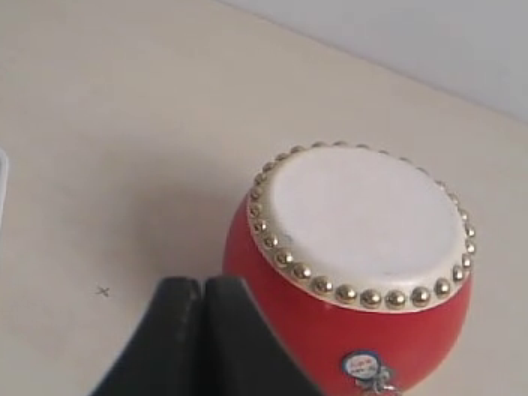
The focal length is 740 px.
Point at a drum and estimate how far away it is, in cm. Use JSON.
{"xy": [350, 245], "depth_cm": 37.5}
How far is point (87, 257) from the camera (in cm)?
49.0
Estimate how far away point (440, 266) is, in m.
0.371
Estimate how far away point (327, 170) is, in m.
0.421
